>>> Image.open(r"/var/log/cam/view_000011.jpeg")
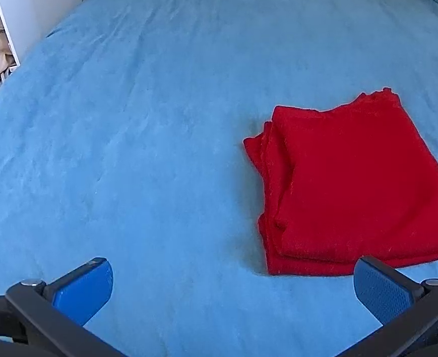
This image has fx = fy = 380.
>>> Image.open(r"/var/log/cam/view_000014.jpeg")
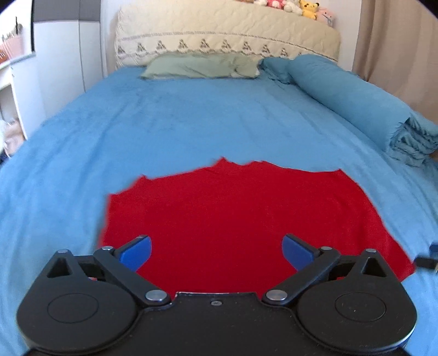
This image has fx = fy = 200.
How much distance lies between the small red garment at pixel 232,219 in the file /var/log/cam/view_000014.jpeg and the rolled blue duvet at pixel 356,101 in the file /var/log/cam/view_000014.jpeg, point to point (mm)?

Approx. 684 mm

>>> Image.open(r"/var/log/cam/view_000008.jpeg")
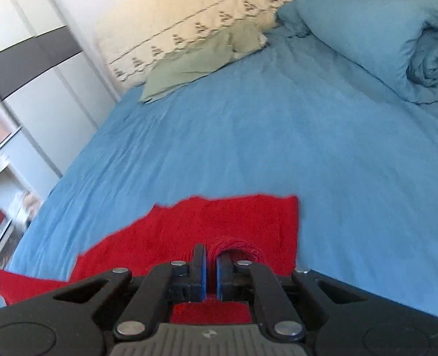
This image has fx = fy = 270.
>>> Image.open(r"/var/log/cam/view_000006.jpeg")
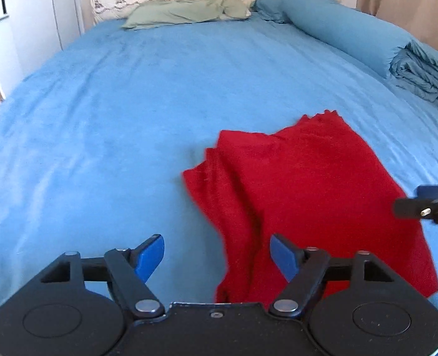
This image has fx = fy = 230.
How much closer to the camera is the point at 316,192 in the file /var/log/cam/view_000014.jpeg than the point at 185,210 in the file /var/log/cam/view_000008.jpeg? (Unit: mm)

171 mm

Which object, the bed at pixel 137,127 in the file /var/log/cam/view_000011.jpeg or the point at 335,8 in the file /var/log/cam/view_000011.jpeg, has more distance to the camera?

The point at 335,8 in the file /var/log/cam/view_000011.jpeg

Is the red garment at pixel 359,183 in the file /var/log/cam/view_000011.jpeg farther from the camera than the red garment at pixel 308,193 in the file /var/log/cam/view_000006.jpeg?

Yes

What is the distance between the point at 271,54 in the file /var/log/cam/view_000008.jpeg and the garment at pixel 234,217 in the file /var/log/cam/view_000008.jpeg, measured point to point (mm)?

Approx. 913 mm

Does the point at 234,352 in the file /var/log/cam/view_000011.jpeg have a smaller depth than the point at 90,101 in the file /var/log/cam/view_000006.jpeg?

Yes

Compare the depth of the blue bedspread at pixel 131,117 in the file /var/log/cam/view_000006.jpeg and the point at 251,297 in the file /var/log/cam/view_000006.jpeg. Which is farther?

The blue bedspread at pixel 131,117 in the file /var/log/cam/view_000006.jpeg

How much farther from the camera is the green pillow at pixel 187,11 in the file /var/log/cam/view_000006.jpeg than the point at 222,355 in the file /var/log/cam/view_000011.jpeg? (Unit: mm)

631 mm

